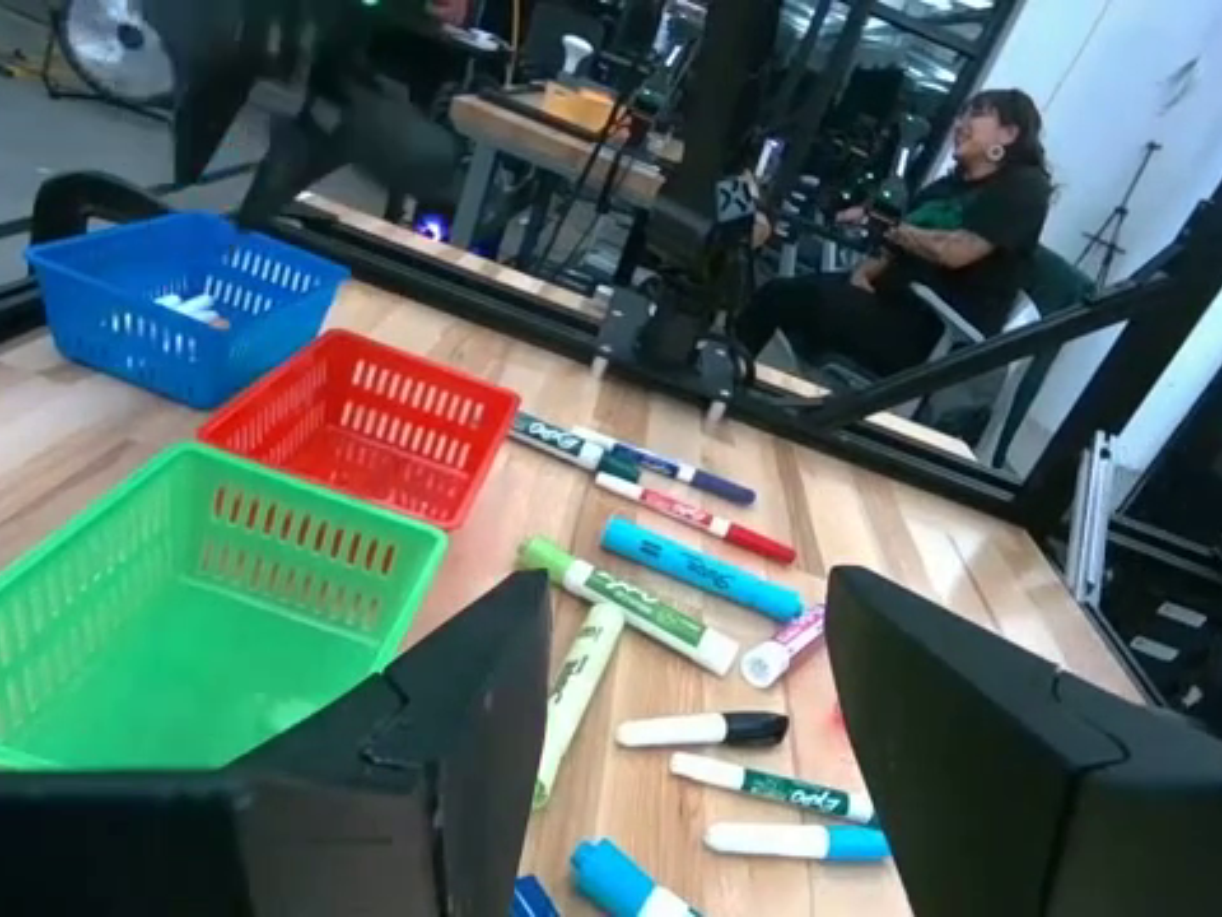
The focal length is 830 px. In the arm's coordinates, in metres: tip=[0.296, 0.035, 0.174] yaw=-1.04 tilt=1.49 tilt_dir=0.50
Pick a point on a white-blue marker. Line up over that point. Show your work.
White-blue marker: at (805, 841)
Going straight down, the gripper lands: below the image
Error right in the image ≈ 0.122 m
Error up in the image ≈ 0.142 m
Image right, in the arm's axes = (cos(yaw), sin(yaw)) = (cos(-1.04), sin(-1.04)) = (0.506, -0.862)
Image up, in the arm's axes = (-sin(yaw), cos(yaw)) = (0.862, 0.506)
Move = error right × image right + error up × image up = 0.122 × (0.506, -0.862) + 0.142 × (0.862, 0.506) = (0.184, -0.033) m
New position = tip + move = (0.296, 0.035) + (0.184, -0.033) = (0.480, 0.002) m
Distance to move = √(0.184² + (-0.033)²) = 0.187 m
Already lined up (within 0.02 m)? 0.187 ≥ 0.02, so no
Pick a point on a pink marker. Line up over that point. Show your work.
Pink marker: at (765, 663)
Going straight down, the gripper lands: below the image
Error right in the image ≈ 0.117 m
Error up in the image ≈ 0.241 m
Image right, in the arm's axes = (cos(yaw), sin(yaw)) = (cos(-1.04), sin(-1.04)) = (0.506, -0.862)
Image up, in the arm's axes = (-sin(yaw), cos(yaw)) = (0.862, 0.506)
Move = error right × image right + error up × image up = 0.117 × (0.506, -0.862) + 0.241 × (0.862, 0.506) = (0.267, 0.021) m
New position = tip + move = (0.296, 0.035) + (0.267, 0.021) = (0.563, 0.056) m
Distance to move = √(0.267² + 0.021²) = 0.268 m
Already lined up (within 0.02 m)? 0.268 ≥ 0.02, so no
